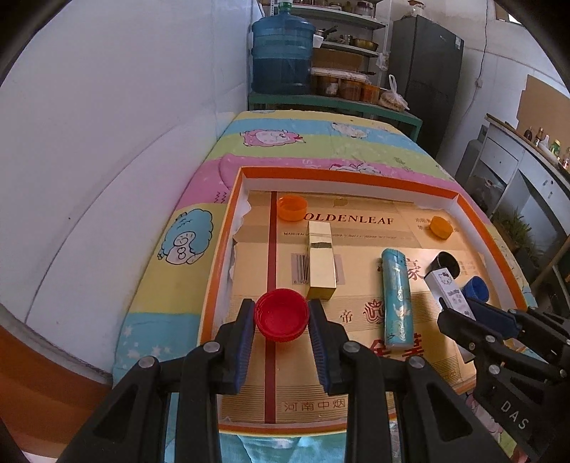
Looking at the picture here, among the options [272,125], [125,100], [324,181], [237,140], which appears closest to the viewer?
[125,100]

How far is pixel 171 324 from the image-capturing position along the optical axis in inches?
5.39

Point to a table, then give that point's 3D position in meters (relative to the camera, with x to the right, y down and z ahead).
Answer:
(321, 139), at (0.075, -0.213, 0.388)

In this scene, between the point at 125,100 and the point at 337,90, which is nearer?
the point at 125,100

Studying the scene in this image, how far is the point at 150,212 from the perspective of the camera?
18.8 cm

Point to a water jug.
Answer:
(281, 57)

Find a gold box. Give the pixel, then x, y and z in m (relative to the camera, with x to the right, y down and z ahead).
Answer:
(321,264), at (0.026, 0.011, 0.150)

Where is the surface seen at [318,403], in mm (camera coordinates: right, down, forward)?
(21, 94, 107)

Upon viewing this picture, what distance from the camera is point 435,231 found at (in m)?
0.21

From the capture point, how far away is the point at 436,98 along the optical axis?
1253 millimetres

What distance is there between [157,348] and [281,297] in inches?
3.79

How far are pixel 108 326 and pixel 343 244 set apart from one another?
0.21 metres

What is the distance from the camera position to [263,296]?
0.12 meters

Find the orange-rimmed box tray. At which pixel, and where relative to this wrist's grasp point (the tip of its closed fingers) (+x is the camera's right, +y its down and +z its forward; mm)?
(342, 171), offset (66, -119, 95)

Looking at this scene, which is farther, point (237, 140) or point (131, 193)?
point (237, 140)

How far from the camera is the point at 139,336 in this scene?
12.7 centimetres

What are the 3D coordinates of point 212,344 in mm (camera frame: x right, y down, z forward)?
(-27, 38, 76)

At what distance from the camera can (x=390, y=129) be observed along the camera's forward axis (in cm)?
53.8

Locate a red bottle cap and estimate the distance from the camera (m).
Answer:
[281,315], 0.119 m

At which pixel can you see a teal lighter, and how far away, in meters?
[395, 299], 0.140 meters

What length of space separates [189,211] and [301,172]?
0.13 meters

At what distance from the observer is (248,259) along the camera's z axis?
6.77 inches
